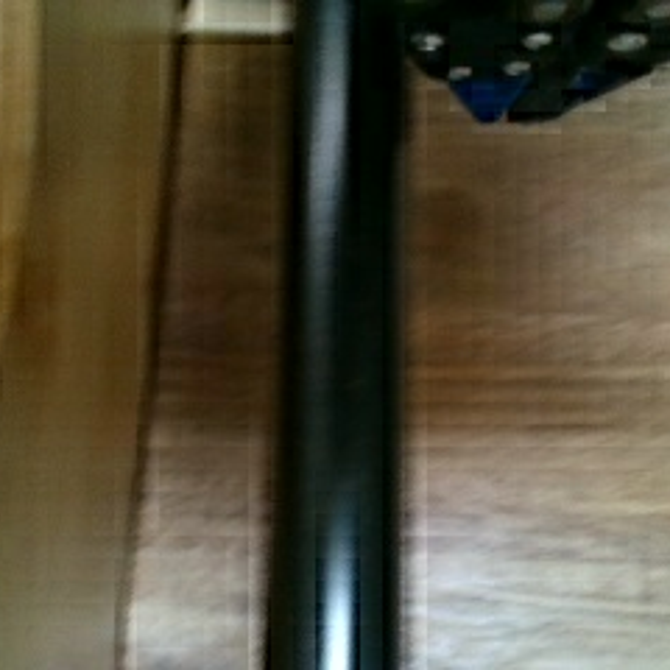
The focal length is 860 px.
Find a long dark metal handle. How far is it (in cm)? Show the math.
Location: (336, 506)
Opposite edges: (286, 334), (400, 335)
Apparent size = √((400 − 286)² + (335 − 334)²) = 114 px
True size ≈ 1.8 cm
Depth = focal length × true size / apparent size = 860 × 1.8 / 114 = 13.6 cm
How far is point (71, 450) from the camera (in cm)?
15.3
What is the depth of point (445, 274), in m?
0.206
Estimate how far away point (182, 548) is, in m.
0.193
